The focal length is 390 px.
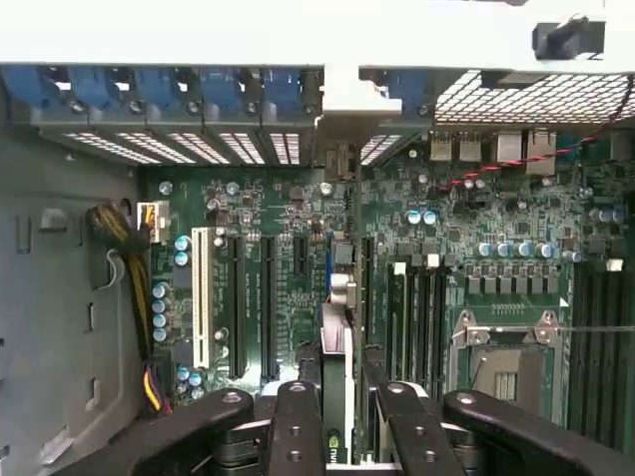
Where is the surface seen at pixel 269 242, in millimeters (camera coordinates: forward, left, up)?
(241, 30, -3)

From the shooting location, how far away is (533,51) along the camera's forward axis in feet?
0.335

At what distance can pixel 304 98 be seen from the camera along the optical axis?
14.0 centimetres

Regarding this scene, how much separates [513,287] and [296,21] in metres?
0.221

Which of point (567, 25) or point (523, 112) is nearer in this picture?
point (567, 25)

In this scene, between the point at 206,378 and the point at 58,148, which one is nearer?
the point at 58,148

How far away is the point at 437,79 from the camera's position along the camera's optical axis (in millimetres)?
131

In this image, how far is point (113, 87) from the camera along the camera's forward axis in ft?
0.427

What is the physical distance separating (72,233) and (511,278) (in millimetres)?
250

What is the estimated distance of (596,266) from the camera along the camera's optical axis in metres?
0.244

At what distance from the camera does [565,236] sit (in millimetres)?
256

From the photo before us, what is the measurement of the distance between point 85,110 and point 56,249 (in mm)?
65

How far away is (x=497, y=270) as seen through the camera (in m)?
0.255

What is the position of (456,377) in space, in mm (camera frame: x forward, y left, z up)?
(255, -91, -92)

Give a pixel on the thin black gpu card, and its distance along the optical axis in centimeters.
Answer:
(336, 359), 13.0 centimeters

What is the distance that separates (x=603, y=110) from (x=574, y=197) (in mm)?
83

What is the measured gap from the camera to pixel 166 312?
24.7 cm

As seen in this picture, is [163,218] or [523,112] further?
[163,218]

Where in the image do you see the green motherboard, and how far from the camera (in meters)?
(299, 258), 0.241 meters
